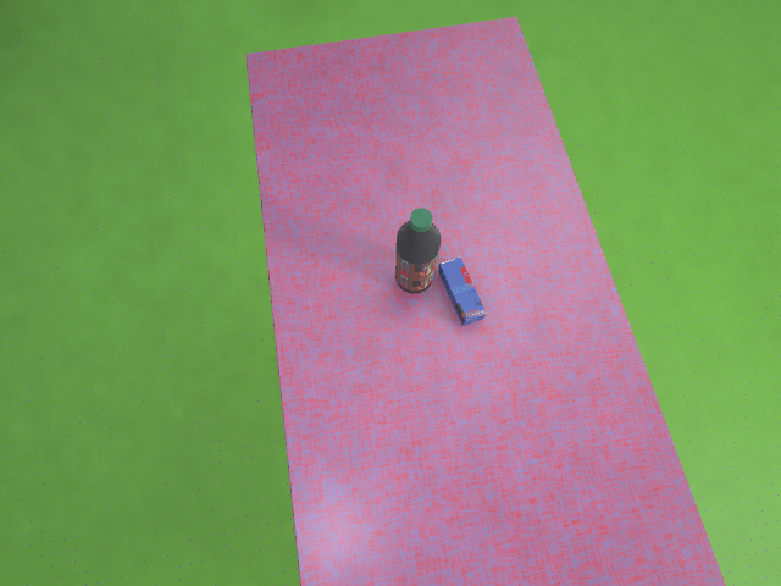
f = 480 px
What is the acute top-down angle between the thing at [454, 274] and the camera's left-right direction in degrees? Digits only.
70
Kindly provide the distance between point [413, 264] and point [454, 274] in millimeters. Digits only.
122
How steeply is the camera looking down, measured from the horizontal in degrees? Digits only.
70
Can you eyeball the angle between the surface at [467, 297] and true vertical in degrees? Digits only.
90
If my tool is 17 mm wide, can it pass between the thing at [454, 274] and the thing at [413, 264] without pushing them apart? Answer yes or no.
no
